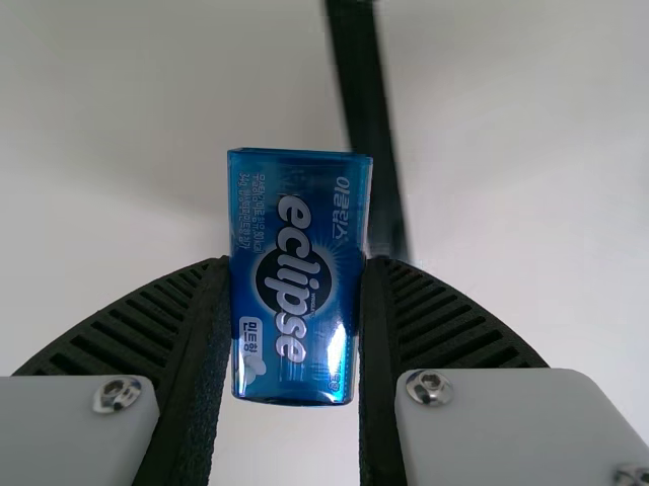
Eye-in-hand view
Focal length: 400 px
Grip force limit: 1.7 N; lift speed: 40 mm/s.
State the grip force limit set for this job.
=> 1.7 N
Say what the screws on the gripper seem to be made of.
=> The screws seem to be made of shiny metal.
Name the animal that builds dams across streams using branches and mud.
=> The beaver
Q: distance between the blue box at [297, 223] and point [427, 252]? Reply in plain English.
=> About 3.3 inches, straight-line.
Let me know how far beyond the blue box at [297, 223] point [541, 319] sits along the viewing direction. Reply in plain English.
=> That's about 3.0 inches.
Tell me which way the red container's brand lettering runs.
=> The container is blue, not red; its lettering runs lengthwise down it.
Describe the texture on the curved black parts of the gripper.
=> The curved black parts have a row of parallel ridges and grooves.
